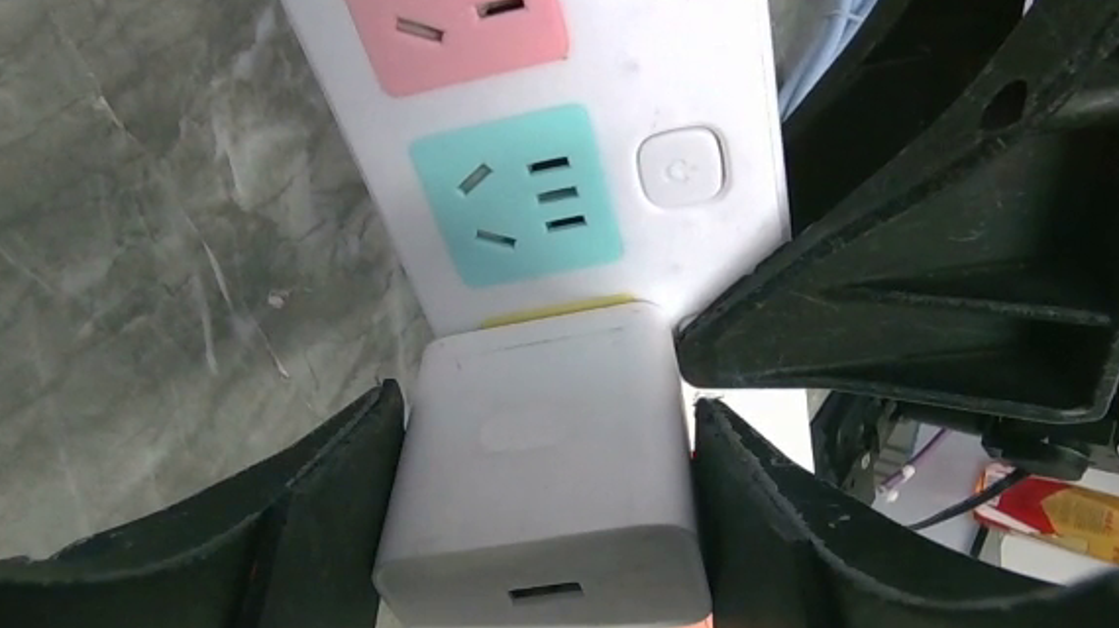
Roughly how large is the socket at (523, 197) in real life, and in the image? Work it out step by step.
Physical size ≈ 3.2 cm
Endpoints: (437, 218), (605, 179)
Size in the image = √((605 − 437)² + (218 − 179)²) = 172 px
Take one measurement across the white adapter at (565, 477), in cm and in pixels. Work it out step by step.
Physical size ≈ 4.9 cm
Endpoints: (392, 502), (688, 461)
Size in the image = √((688 − 392)² + (502 − 461)²) = 299 px
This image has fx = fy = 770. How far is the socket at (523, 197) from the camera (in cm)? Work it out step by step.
Distance from the camera = focal length × physical size / size in the image = 770 × 3.2 / 172 = 14.3 cm
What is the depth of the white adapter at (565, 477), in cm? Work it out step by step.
Distance from the camera = focal length × physical size / size in the image = 770 × 4.9 / 299 = 12.6 cm
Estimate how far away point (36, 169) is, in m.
0.151
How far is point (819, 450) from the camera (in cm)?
46.2
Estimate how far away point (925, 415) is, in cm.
51.1
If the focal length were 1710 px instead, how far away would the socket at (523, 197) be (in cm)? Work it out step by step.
Distance from the camera = focal length × physical size / size in the image = 1710 × 3.2 / 172 = 31.8 cm
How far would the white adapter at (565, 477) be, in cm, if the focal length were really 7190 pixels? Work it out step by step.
Distance from the camera = focal length × physical size / size in the image = 7190 × 4.9 / 299 = 117.8 cm
